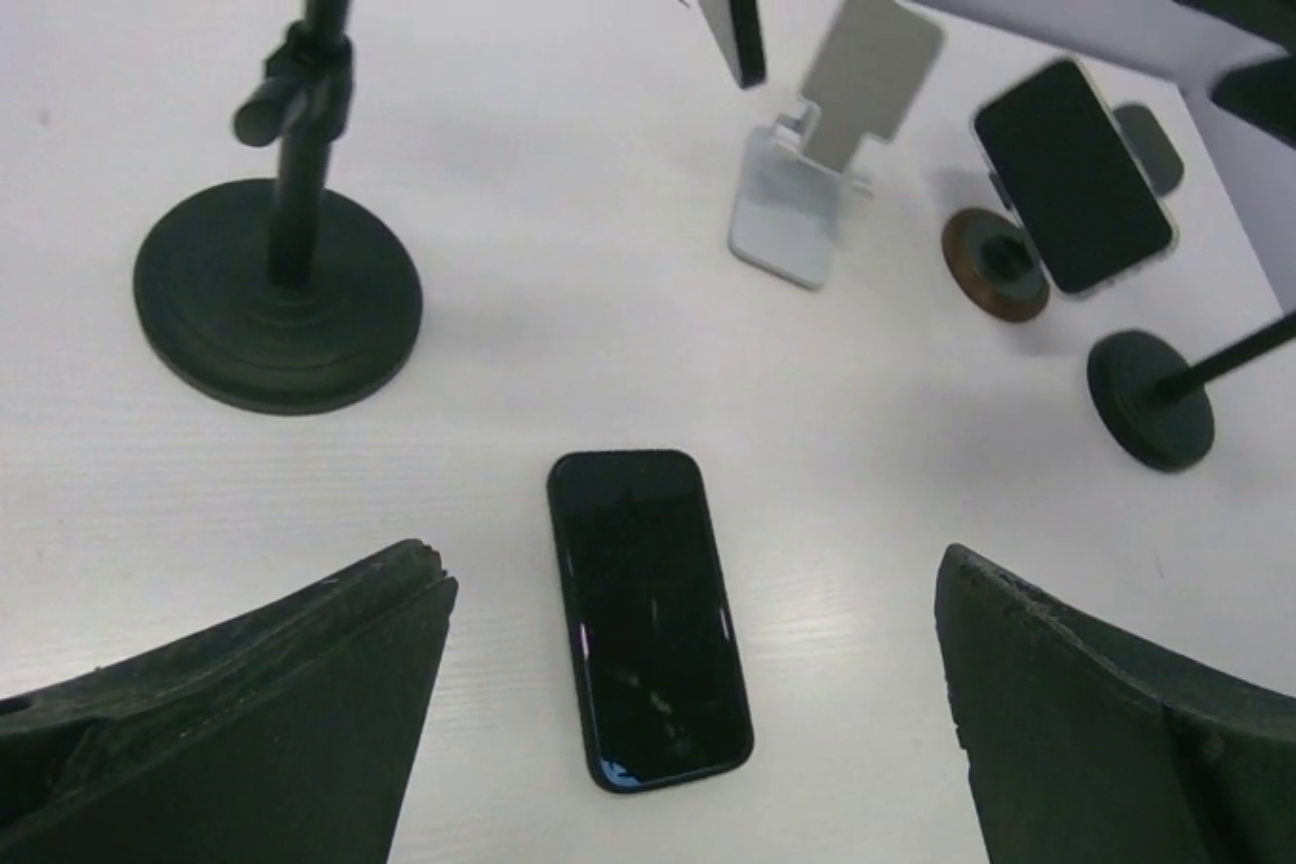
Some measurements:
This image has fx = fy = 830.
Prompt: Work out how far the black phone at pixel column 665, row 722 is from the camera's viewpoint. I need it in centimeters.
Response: 35.5 centimeters

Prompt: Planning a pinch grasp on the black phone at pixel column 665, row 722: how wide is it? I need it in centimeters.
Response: 7.5 centimeters

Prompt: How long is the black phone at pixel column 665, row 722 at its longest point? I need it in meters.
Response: 0.151 meters

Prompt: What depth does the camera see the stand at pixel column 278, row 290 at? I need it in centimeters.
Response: 34.5 centimeters

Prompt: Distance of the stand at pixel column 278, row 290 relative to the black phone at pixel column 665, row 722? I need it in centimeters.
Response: 24.5 centimeters

